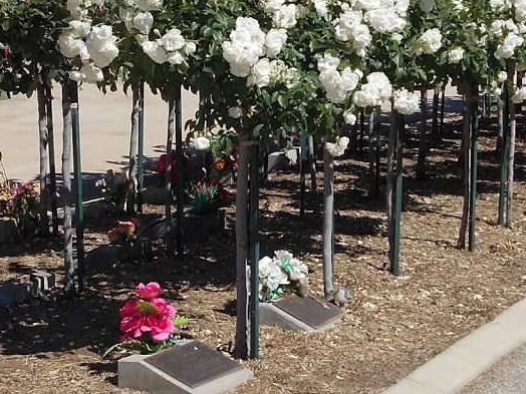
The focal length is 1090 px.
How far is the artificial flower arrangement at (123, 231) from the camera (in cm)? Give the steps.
Edges: (107, 232), (137, 232)
Real span ≈ 22.6 cm
Span in the image = 137 − 107 = 30 px
Distance = focal length × real span ÷ span in the image = 1090 × 22.6 ÷ 30 = 821.1 cm
